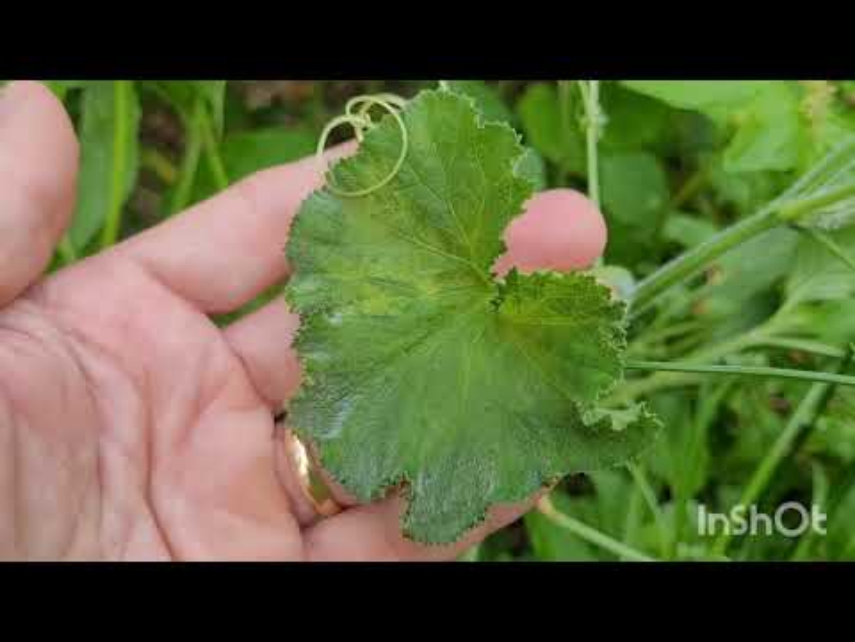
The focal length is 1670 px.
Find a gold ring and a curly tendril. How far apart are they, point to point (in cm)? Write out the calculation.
Gold ring: at (309, 477), depth ≈ 35.0 cm
Curly tendril: at (360, 127), depth ≈ 33.8 cm
Difference in the image plane ≈ 7.2 cm
Depth difference = 35.0 − 33.8 = 1.2 cm
Distance = √(difference in the image plane² + depth difference²) = √(7.2² + 1.2²) = 7.3 cm
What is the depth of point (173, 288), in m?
0.35
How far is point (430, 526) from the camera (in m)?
0.32
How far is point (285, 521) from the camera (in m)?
0.35
